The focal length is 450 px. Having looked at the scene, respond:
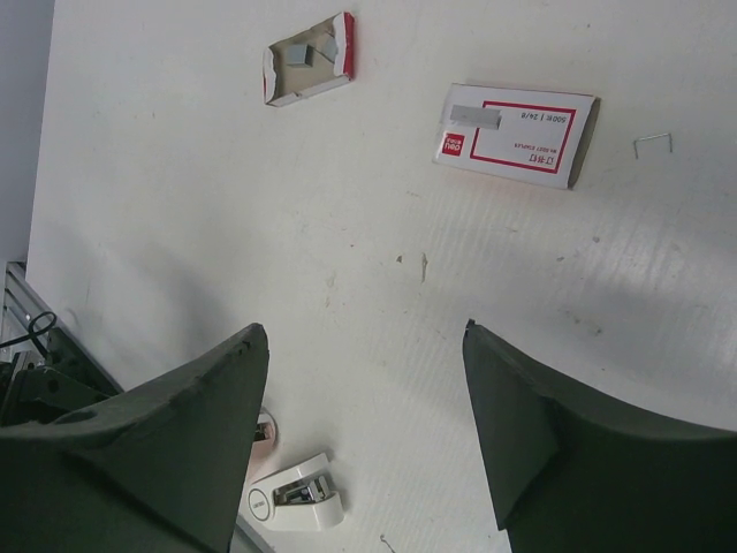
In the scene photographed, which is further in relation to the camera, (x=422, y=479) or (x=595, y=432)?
(x=422, y=479)

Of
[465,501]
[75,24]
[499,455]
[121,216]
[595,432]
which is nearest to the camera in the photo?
[595,432]

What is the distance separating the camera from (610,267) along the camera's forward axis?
189 mm

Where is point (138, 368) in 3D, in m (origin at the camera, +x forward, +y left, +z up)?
(0.435, 0.226, -0.086)

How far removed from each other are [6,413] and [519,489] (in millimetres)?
279

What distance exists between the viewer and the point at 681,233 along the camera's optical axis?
174 mm

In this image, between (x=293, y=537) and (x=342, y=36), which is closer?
(x=342, y=36)

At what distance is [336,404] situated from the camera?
28.3cm

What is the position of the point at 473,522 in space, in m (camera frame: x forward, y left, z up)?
(0.228, -0.053, -0.124)

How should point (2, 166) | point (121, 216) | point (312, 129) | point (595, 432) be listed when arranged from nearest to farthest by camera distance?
point (595, 432), point (312, 129), point (121, 216), point (2, 166)

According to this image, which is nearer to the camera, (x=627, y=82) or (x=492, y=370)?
(x=492, y=370)

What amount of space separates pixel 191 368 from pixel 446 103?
0.176m

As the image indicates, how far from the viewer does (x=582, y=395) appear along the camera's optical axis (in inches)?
3.41

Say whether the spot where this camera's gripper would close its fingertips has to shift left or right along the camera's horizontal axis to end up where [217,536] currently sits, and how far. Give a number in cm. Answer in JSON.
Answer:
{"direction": "left", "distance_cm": 3.3}

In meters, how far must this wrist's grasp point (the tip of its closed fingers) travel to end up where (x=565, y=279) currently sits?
0.104

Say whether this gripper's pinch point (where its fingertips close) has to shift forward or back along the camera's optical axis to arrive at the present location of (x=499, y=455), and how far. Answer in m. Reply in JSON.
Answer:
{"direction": "back", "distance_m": 0.040}

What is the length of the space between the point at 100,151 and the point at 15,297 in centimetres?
33.9

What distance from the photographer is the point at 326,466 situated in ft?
0.927

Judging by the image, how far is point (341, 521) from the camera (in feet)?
0.922

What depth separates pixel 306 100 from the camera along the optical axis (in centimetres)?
29.5

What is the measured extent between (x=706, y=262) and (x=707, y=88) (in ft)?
0.216

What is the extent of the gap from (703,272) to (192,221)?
0.348 meters

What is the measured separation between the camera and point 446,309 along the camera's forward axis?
0.236 meters

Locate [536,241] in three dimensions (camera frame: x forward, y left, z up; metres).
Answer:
(0.208, -0.077, 0.018)

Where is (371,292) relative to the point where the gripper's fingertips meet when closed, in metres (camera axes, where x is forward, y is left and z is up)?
(0.116, -0.002, 0.010)

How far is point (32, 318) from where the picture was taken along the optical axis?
2.002 ft

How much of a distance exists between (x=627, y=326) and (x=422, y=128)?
0.141 metres
